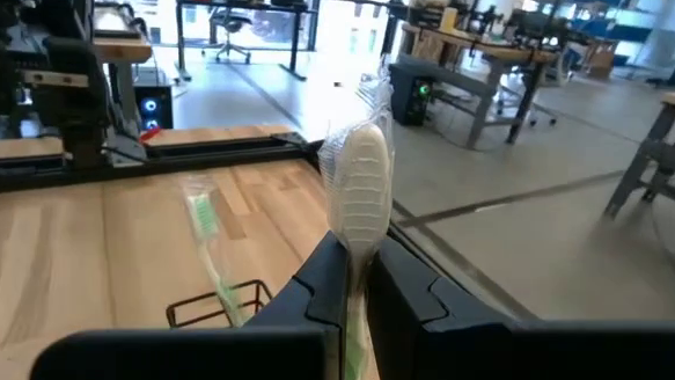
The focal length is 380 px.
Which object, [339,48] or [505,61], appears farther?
[339,48]

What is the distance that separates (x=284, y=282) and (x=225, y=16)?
424.6 cm

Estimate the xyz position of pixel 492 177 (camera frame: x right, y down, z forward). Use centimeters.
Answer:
(112.7, -9.0, 276.6)

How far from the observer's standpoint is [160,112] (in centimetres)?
216.5

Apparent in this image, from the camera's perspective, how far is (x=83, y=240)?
1.468 ft

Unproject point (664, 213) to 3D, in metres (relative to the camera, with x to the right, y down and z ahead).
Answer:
(2.275, 0.165, 2.672)

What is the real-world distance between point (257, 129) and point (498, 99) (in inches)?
130.60

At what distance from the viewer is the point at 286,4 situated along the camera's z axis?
4118 millimetres

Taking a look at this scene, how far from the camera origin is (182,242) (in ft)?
1.552

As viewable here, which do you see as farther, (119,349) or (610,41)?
(610,41)

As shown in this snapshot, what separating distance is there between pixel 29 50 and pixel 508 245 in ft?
7.114

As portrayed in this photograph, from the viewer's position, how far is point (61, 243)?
1.430ft

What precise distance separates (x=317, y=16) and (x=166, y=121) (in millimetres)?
3014

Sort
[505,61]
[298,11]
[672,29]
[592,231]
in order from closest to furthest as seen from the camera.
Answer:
1. [592,231]
2. [505,61]
3. [298,11]
4. [672,29]

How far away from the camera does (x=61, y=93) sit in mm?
310

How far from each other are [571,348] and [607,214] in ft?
10.066

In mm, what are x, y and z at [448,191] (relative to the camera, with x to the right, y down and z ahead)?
(726, 10, 2488)

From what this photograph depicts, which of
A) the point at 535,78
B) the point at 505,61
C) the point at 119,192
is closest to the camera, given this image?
the point at 119,192

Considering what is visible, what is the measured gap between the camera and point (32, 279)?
0.385 metres

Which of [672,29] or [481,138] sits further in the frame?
[672,29]

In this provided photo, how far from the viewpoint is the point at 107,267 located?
16.43 inches

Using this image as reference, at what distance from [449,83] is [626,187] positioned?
1.486m

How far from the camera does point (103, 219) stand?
0.487 meters
